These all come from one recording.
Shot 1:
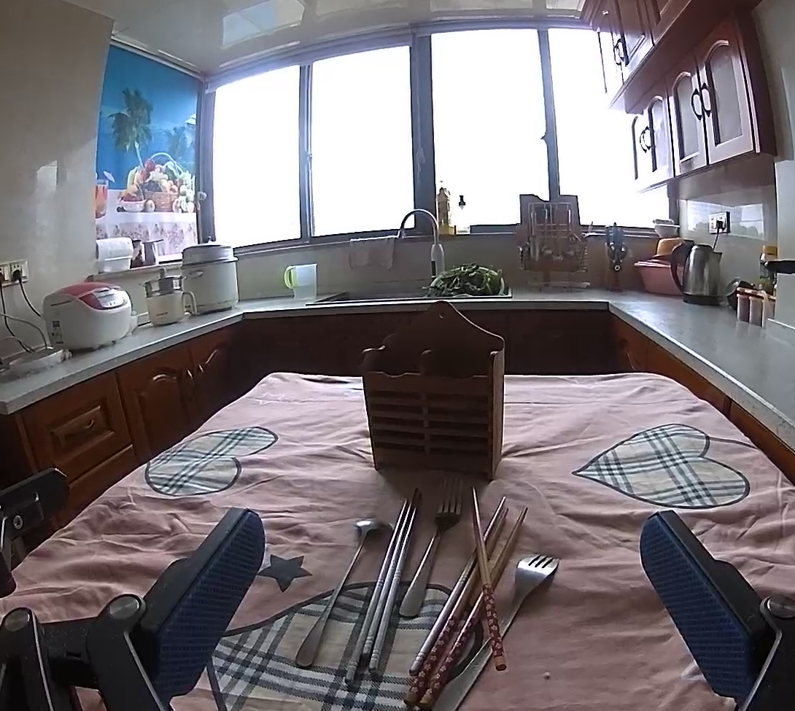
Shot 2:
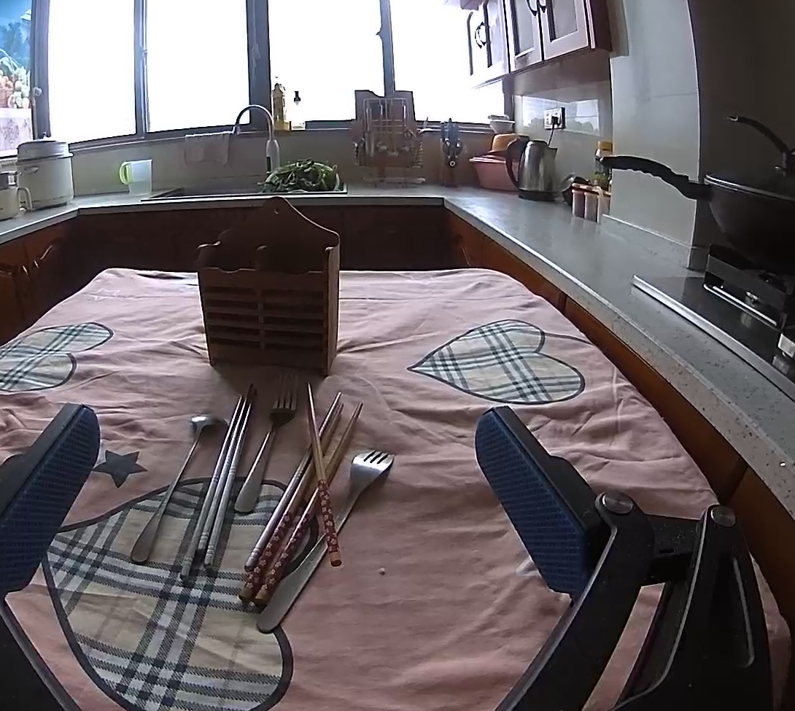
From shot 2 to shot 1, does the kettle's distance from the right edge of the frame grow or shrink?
shrink
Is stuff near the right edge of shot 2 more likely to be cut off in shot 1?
yes
